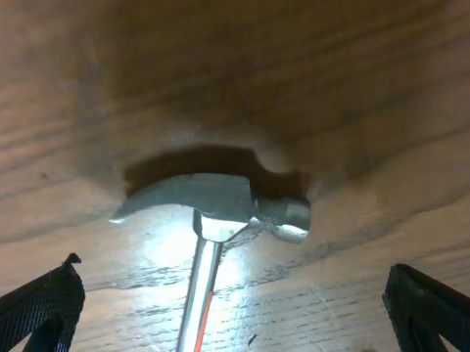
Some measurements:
Distance and direction, both horizontal and vertical, from the gripper's aim to the hammer at (235, 210)? Give it in cm. Answer in a sentence.
=> The lateral and vertical move bringing the gripper in line with the hammer at (235, 210) is 0.2 cm right and 1.5 cm up.
How much reach is still needed along the approach axis to get level with the hammer at (235, 210)? Give it in cm. Answer in a sentence.
=> The remaining forward travel before the fingers are even with the hammer at (235, 210) is 2.1 cm.
